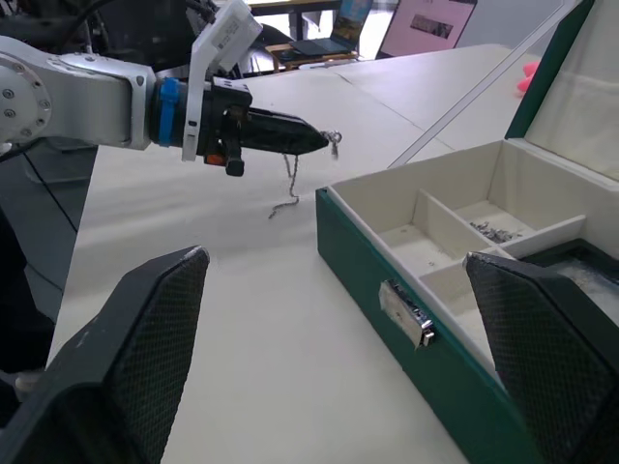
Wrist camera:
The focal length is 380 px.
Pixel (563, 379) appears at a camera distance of 6.6 cm.
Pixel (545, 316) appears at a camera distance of 7.0 cm.
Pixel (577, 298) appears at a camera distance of 7.0 cm.
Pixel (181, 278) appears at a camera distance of 8.1 cm.
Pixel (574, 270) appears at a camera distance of 24.8 cm.
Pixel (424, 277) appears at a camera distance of 21.8 cm.
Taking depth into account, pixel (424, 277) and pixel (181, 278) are 16.7 cm apart.
